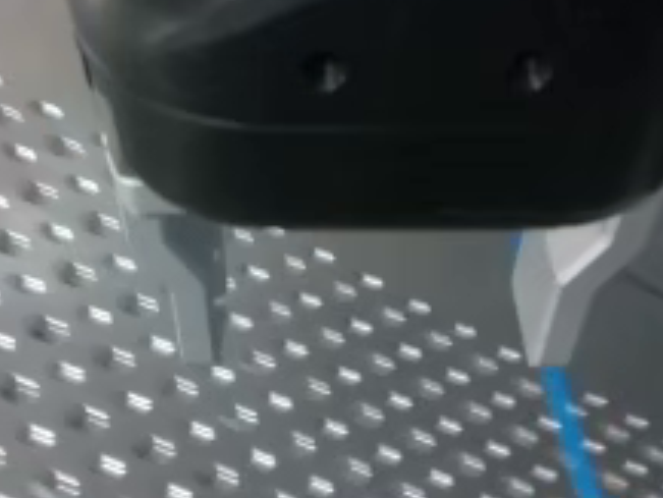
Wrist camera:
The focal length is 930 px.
When point (111, 404) and point (392, 340) are compared by distance to the camera, the closer is point (111, 404).
The z-distance from the camera to point (606, 450) is 33.4 cm.
Between point (655, 475) and point (181, 413), the one more in the foreground is point (181, 413).
Point (245, 374) appears at a camera distance of 27.4 cm.
The distance between the lens and point (355, 285) is 31.4 cm.
Between point (655, 475) and point (392, 340), the distance is 11.6 cm.
The 3D distance between point (181, 413) and point (606, 450) comes to 16.2 cm.
